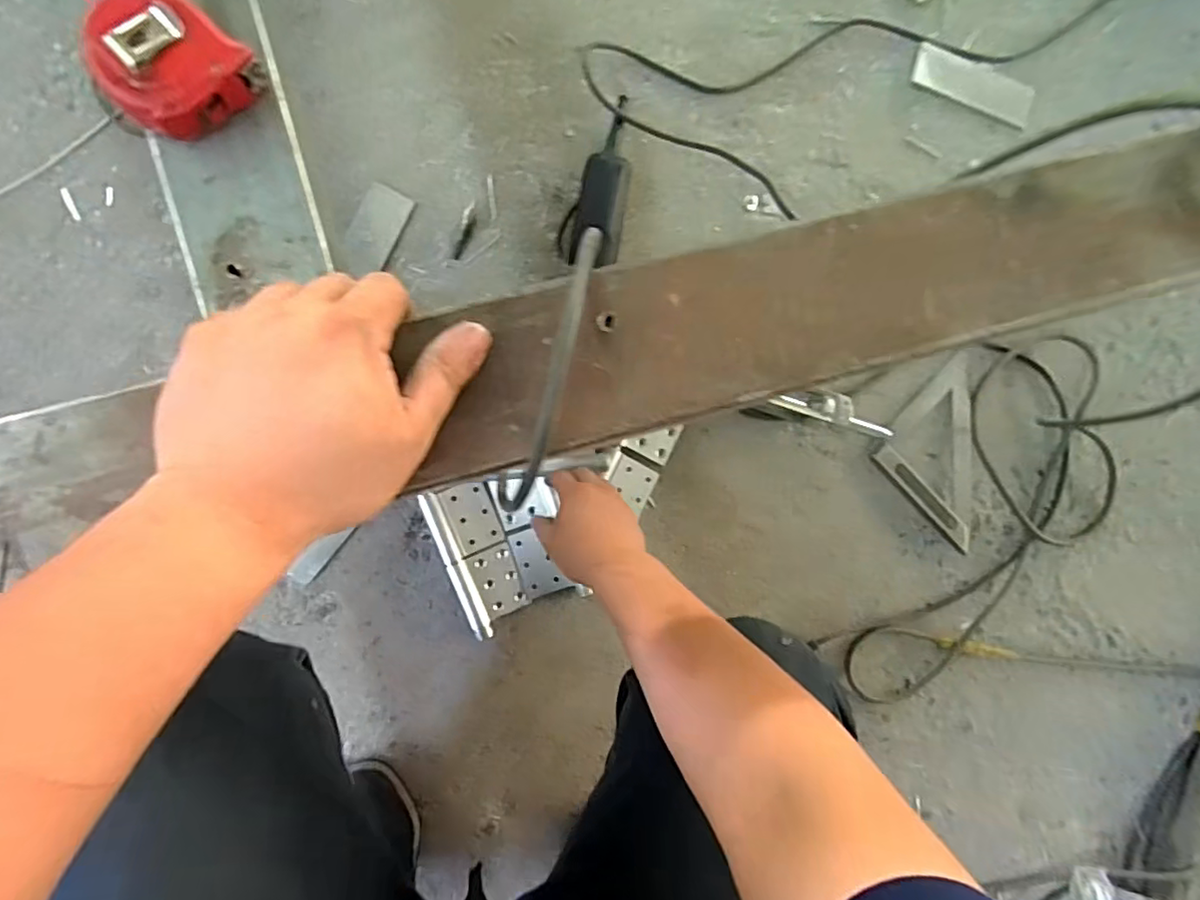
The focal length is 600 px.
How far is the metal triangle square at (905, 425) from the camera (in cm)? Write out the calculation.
Opposite edges: (961, 350), (960, 553)
Actual span ≈ 24.8 cm
Span in the image = √((961 - 960)² + (553 - 350)²) = 203 px
Distance = focal length · actual span / span in the image = 600 · 24.8 / 203 = 73.3 cm
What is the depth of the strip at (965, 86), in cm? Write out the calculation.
Opposite edges: (914, 59), (1031, 109)
Actual span ≈ 15.2 cm
Span in the image = √((1031 - 914)² + (109 - 59)²) = 127 px
Distance = focal length · actual span / span in the image = 600 · 15.2 / 127 = 71.8 cm
